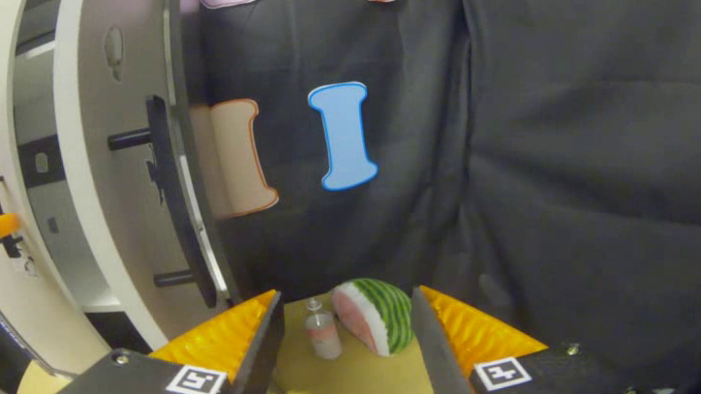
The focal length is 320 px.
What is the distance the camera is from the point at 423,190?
2.909 ft

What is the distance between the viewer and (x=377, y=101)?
76.3 centimetres

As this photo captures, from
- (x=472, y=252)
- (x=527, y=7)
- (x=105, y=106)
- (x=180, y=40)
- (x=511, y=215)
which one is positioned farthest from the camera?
(x=472, y=252)

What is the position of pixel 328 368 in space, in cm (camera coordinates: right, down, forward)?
(-5.1, 49.8, 67.8)

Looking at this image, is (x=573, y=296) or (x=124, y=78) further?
(x=573, y=296)

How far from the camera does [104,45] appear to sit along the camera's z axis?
0.121 metres

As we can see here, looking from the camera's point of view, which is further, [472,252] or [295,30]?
[472,252]

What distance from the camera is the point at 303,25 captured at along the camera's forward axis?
65.3 centimetres

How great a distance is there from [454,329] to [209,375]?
90 millimetres

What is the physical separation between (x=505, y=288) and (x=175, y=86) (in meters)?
1.133

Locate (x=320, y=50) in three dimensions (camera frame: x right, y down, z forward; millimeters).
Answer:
(-72, -407, 683)

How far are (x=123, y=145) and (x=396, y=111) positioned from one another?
0.730 m

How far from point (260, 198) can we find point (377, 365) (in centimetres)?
56.5

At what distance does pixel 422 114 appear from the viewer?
0.788 m

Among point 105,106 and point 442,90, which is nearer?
point 105,106

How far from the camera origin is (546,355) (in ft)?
0.232

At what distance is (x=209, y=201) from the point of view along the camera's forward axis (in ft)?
1.216

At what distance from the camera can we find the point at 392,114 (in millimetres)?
788

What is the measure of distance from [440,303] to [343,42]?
29.48 inches

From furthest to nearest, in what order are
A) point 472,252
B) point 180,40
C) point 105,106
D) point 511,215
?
point 472,252, point 511,215, point 180,40, point 105,106

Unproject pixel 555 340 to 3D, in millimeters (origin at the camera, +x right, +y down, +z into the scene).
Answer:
(622, 517, 701)

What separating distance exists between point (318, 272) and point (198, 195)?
60.6cm

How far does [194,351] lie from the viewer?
0.293 feet
